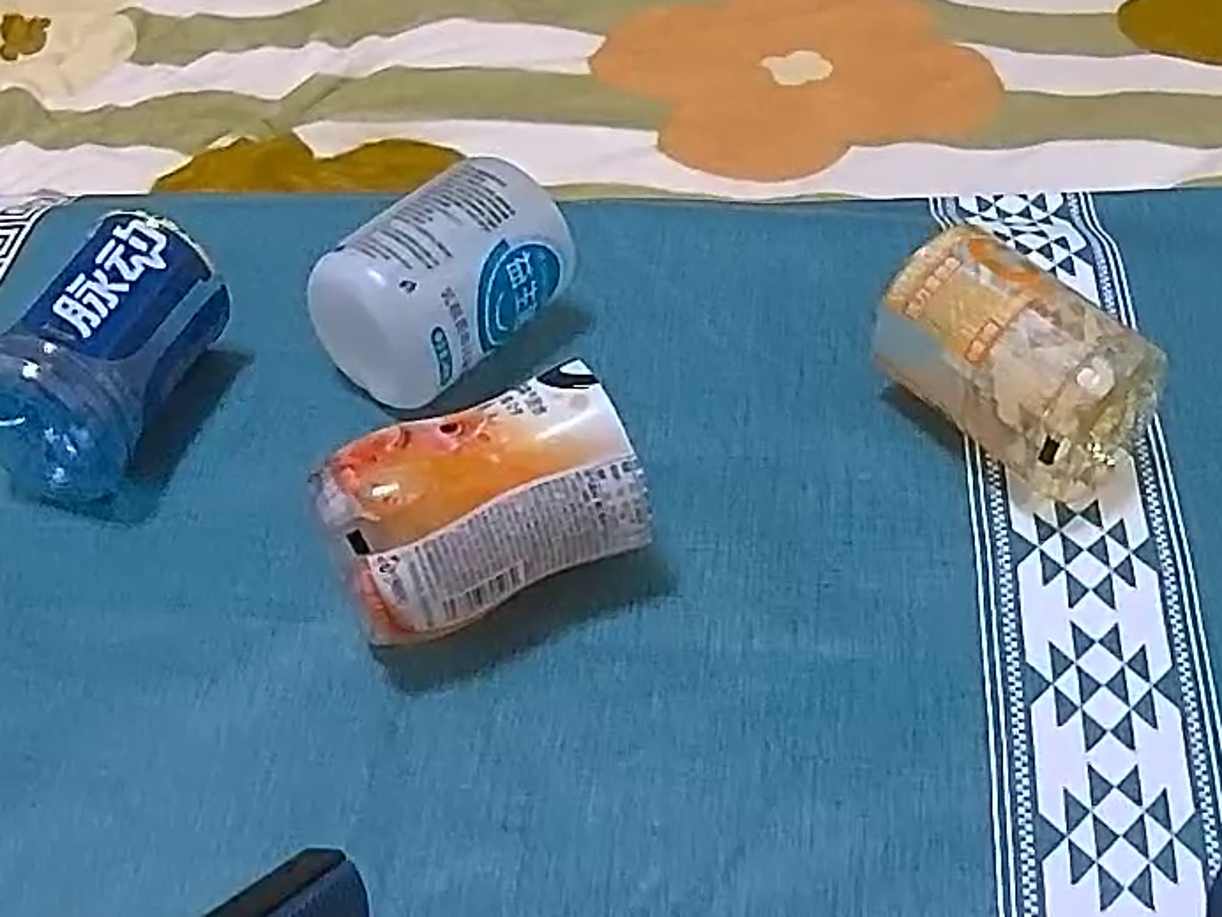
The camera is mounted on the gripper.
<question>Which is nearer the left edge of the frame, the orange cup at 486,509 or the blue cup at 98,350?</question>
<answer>the blue cup</answer>
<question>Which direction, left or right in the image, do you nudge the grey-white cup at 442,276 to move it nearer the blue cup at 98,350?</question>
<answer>left</answer>
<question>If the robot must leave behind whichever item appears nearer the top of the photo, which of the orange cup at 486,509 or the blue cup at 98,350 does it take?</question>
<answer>the orange cup</answer>
